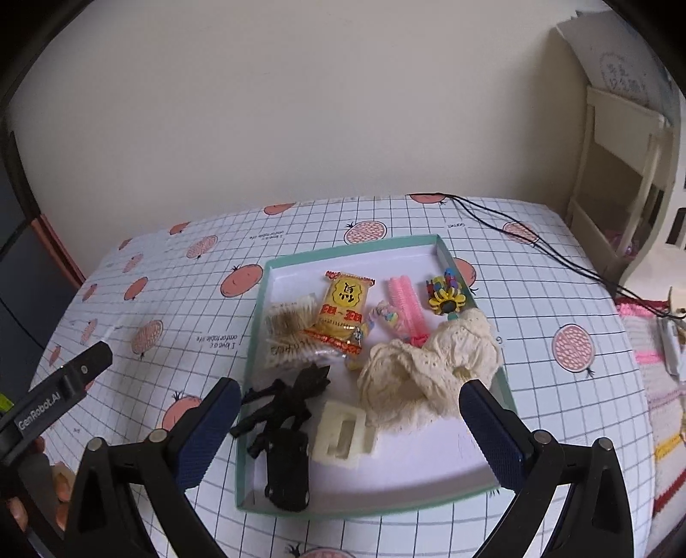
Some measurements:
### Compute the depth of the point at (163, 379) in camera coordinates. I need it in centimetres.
about 26.8cm

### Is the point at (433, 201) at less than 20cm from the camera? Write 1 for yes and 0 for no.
0

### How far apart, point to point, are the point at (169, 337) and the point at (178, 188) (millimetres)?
about 426mm

